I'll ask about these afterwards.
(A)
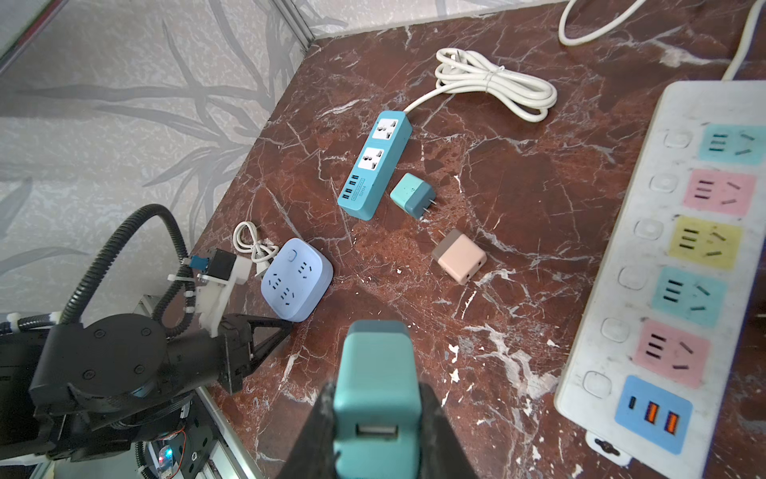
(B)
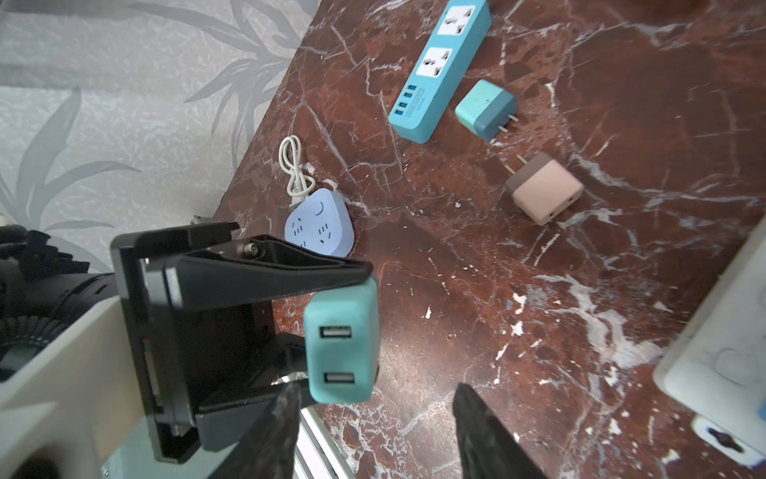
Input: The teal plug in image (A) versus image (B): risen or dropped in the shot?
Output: dropped
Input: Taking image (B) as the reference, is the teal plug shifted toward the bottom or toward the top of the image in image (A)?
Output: toward the bottom
